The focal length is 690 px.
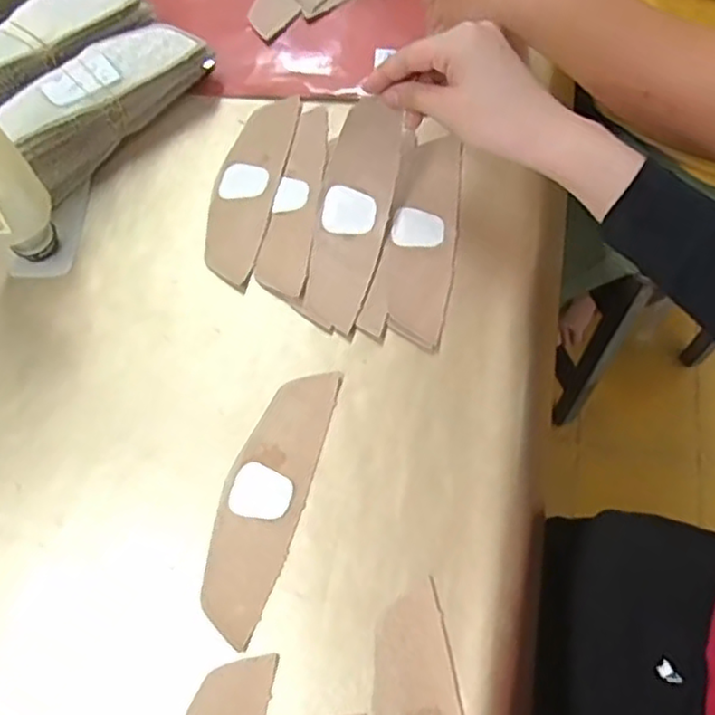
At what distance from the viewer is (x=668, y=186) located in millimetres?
420

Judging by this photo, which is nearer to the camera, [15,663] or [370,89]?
[15,663]

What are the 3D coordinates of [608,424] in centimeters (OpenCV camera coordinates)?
(42.7, 11.3, 116.6)

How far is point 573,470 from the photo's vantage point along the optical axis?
114.9cm

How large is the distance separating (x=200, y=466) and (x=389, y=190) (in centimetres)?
23.6

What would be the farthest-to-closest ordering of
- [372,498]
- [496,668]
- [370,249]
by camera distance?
[370,249], [372,498], [496,668]

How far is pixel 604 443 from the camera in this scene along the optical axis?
116.4cm

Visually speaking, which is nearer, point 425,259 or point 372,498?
point 372,498

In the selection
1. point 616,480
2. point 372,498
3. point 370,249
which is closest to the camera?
point 372,498

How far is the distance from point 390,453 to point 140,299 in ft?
0.716

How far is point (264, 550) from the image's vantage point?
427 mm

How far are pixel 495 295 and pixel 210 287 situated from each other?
0.208 meters

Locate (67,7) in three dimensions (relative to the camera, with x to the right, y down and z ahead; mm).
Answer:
(-238, -287, 563)

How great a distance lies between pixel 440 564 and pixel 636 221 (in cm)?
24.6

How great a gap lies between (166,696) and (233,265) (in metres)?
0.286

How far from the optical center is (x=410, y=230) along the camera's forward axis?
20.07 inches

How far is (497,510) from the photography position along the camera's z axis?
43.2cm

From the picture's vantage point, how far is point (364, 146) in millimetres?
497

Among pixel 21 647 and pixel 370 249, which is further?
pixel 370 249

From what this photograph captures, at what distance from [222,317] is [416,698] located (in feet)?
0.917

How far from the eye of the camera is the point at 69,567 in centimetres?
42.6

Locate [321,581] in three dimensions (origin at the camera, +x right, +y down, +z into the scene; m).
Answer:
(-0.022, 0.137, 0.421)

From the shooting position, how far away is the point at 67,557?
1.408 ft
